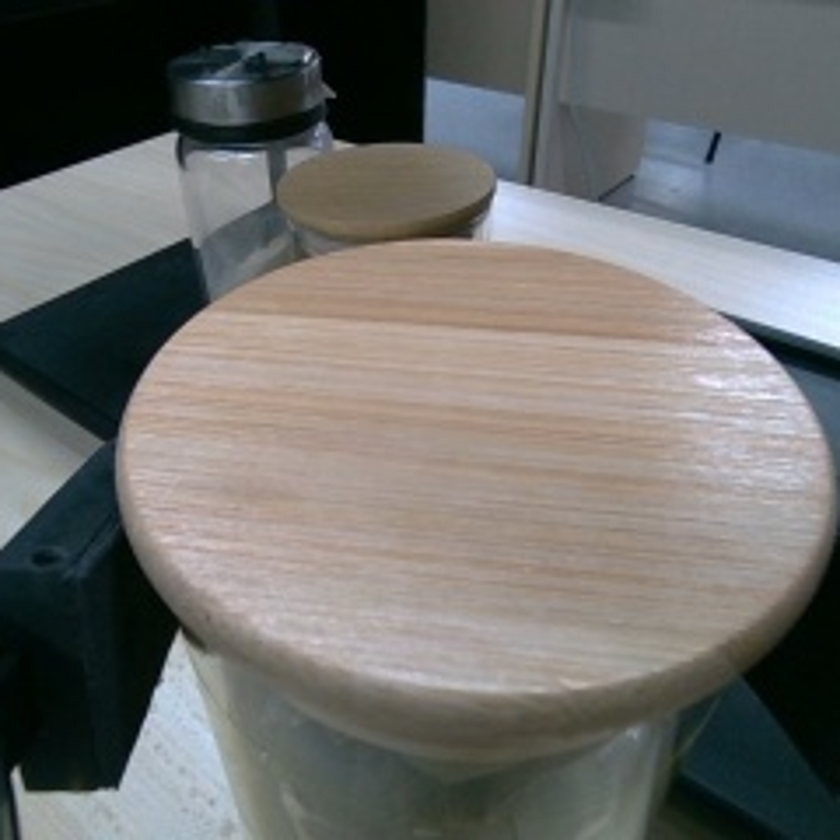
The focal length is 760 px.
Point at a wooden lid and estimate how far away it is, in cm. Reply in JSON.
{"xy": [477, 474], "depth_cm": 6.9}
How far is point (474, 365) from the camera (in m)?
0.081
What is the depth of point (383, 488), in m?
0.068
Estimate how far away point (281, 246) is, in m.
0.276
